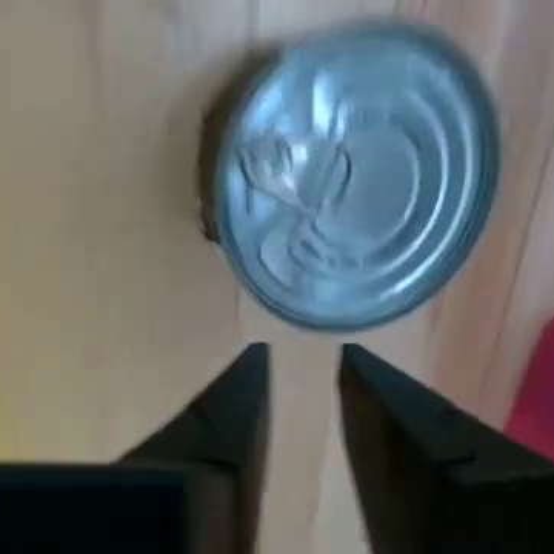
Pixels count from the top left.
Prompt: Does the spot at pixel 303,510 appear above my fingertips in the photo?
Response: No.

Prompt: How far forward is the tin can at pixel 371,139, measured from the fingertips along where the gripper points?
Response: Approximately 4.3 centimetres.

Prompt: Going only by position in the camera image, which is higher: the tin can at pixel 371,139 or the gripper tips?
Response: The tin can at pixel 371,139.

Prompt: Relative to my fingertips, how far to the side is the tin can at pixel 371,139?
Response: Right 2.0 centimetres.

